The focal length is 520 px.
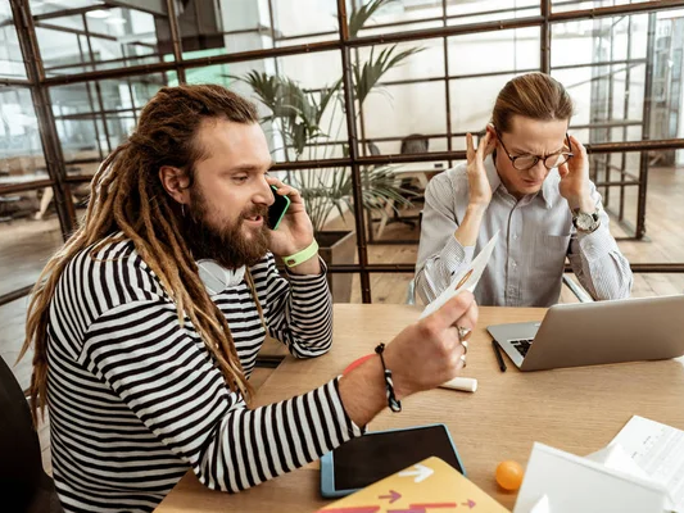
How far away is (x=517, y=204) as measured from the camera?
5.29 ft

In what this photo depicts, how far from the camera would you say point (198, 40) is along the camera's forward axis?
2.28 meters

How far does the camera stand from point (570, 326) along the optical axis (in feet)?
2.97

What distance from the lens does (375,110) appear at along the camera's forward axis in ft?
7.53

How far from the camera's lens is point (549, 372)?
101 centimetres

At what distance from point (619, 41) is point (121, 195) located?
189cm

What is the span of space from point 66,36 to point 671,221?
2987mm

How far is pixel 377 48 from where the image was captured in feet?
6.92

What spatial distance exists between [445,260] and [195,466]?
92 cm

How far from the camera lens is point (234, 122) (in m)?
0.99

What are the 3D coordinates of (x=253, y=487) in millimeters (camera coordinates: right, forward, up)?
(-127, 757, -333)

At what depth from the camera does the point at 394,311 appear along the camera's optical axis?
138 cm

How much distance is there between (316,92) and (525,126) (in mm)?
1088

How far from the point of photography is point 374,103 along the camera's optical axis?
229cm

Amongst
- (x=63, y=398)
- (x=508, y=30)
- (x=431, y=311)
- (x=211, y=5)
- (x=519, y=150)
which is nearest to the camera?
(x=431, y=311)

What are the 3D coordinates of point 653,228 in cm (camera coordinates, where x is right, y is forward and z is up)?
(161, 266, 14)

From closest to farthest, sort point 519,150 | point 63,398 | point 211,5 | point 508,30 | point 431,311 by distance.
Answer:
point 431,311, point 63,398, point 519,150, point 508,30, point 211,5

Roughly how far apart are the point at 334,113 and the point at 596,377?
161 cm

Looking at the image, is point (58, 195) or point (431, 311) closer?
point (431, 311)

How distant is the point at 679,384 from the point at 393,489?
638mm

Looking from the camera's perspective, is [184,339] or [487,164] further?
[487,164]

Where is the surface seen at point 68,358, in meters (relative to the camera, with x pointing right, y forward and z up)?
(-0.46, 0.90, -0.17)

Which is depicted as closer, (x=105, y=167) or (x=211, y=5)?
(x=105, y=167)
